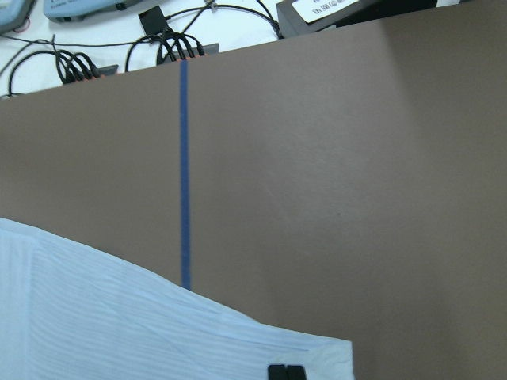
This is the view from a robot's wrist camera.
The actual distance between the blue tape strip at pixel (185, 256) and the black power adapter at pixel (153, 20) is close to 47.9 centimeters.
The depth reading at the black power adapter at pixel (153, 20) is 65.3 centimeters.
